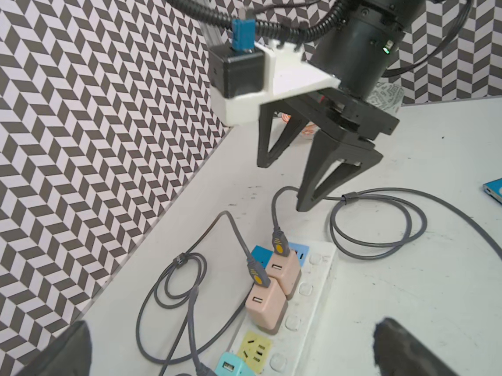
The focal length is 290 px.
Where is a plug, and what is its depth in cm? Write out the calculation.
Position in the image: (267, 298)
Opposite edges: (247, 297), (285, 312)
Span in pixels = sqrt((285 - 247)**2 + (312 - 297)**2) = 41 px
Physical span ~ 4.6 cm
Distance from the camera = focal length * physical span / span in pixels = 290 * 4.6 / 41 = 32.5 cm
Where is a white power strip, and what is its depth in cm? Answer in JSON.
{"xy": [282, 364], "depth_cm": 30.9}
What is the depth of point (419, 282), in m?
0.340
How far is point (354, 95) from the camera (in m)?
0.235
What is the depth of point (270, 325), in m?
0.325
